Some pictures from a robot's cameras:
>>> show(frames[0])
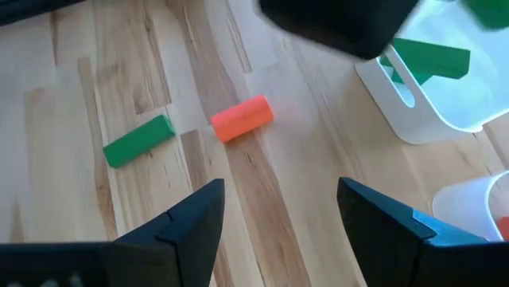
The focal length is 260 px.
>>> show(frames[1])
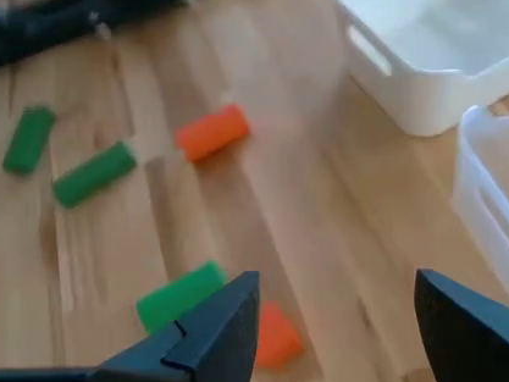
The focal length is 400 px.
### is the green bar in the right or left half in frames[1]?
left

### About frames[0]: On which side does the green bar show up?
left

